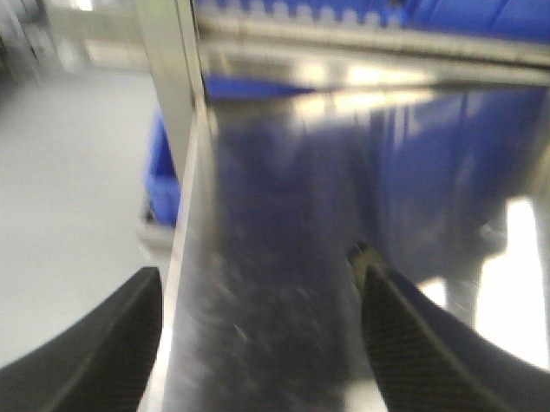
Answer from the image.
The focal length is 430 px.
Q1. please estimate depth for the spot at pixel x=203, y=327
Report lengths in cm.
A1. 37.4 centimeters

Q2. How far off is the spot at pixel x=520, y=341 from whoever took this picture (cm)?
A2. 38.3 centimeters

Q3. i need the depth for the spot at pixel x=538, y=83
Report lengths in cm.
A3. 63.5 centimeters

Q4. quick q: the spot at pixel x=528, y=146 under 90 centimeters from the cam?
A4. Yep

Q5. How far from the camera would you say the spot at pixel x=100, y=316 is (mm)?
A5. 90 millimeters

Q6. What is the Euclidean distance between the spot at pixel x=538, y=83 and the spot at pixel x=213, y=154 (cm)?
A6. 48.9 centimeters

